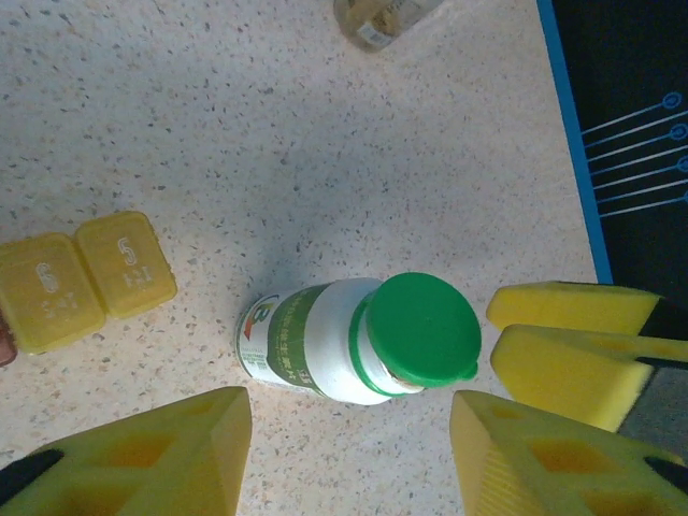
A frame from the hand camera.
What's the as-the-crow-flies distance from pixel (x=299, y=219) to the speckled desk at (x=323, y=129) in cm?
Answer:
About 6.6cm.
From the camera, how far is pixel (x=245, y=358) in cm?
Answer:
About 20.6cm.
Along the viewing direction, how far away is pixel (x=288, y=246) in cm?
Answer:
About 24.4cm.
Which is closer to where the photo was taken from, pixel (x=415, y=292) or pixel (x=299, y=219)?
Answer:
Pixel (x=415, y=292).
